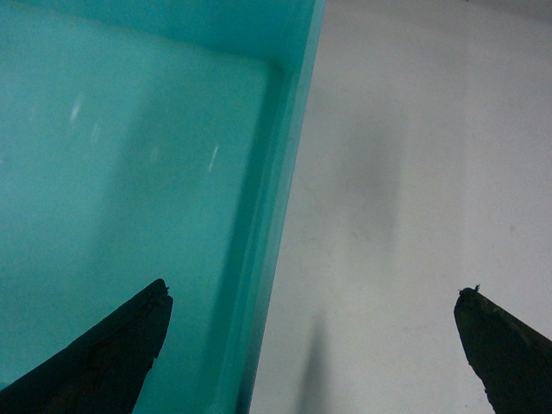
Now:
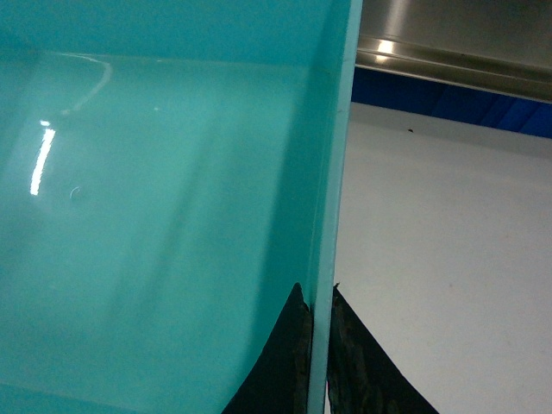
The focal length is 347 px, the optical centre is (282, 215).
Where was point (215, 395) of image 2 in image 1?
out of view
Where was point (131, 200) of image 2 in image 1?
out of view
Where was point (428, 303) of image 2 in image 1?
[467, 240]
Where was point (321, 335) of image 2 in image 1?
on the gripper
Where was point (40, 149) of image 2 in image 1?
out of view
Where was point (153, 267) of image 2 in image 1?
out of view
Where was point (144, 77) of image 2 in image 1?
out of view
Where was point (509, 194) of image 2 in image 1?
out of view
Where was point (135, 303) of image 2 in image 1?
out of view
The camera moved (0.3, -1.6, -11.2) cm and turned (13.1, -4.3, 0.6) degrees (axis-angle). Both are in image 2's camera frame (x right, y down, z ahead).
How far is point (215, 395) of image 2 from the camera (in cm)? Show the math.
Match in image 1: out of view, so can't triangulate
Estimated depth ~ 16.9 cm
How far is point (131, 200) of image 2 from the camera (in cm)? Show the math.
Match in image 1: out of view, so can't triangulate
Estimated depth ~ 20.4 cm
